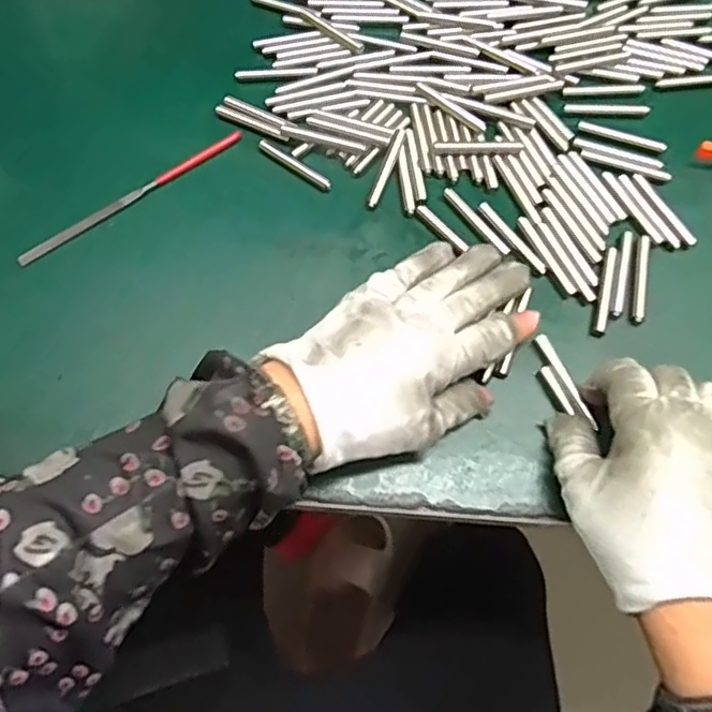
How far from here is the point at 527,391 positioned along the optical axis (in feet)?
1.20

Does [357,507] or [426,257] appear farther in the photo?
[426,257]

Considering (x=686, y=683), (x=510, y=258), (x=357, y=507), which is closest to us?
(x=686, y=683)

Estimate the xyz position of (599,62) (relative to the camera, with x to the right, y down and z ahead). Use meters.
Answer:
(0.178, -0.214, 0.442)

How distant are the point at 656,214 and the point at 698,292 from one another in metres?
0.05

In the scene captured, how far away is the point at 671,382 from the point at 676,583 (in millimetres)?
93

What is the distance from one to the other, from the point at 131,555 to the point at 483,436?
185 millimetres

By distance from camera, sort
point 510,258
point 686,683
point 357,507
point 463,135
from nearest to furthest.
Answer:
1. point 686,683
2. point 357,507
3. point 510,258
4. point 463,135

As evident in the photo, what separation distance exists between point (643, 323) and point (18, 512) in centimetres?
33.4

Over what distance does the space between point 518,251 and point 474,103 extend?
0.383ft

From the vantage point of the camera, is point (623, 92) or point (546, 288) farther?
point (623, 92)

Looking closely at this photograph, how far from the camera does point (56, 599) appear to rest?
271 millimetres

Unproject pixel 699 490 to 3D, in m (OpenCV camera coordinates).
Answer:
(0.148, 0.055, 0.290)

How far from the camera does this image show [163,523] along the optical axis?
28.6 centimetres

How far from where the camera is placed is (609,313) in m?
0.38

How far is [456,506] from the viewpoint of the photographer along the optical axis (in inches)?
13.50

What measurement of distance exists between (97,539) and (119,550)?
0.01m

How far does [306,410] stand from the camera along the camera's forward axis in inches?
12.07

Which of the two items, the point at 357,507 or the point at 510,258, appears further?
the point at 510,258

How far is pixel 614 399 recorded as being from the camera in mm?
317

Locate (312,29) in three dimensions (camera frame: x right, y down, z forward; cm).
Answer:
(-3.2, -24.8, 45.5)

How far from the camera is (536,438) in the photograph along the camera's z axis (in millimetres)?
358

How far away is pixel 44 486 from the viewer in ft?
0.92
